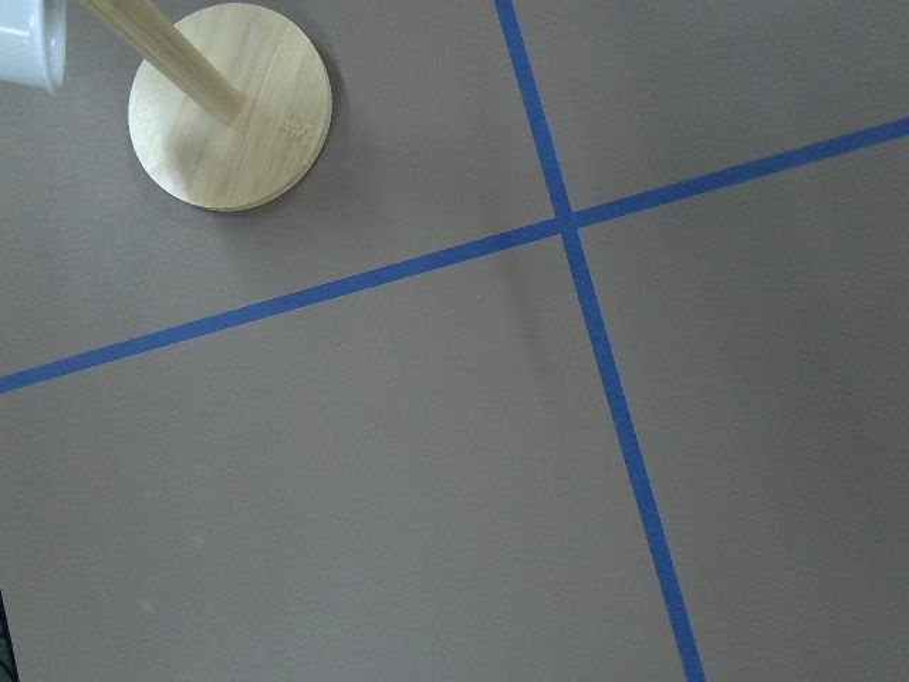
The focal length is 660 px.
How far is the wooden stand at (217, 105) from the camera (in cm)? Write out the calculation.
Real span ≈ 12.7 cm
Edges: (129, 105), (330, 105)
Span in the image = 330 - 129 = 201 px
Distance from the camera = focal length · real span / span in the image = 660 · 12.7 / 201 = 41.7 cm
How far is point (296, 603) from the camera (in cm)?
39.3
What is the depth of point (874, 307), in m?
0.37
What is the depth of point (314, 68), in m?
0.40
